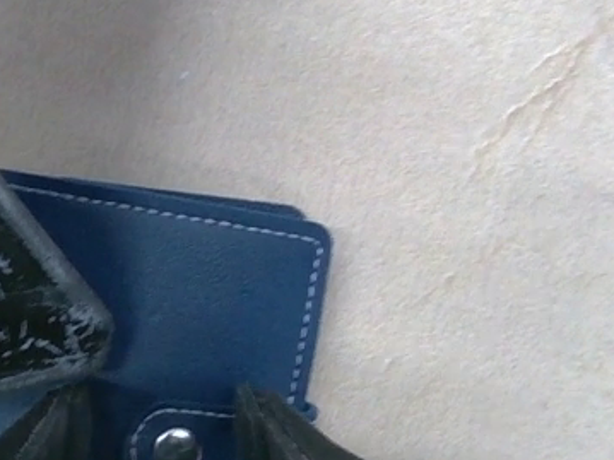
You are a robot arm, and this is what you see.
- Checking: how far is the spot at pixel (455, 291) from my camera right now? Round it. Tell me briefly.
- 18 cm or so.
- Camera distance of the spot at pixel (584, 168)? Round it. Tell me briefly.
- I'd say 19 cm.
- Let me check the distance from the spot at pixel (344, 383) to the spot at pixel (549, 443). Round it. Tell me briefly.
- ~5 cm
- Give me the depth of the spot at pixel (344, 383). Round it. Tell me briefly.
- 18 cm or so.
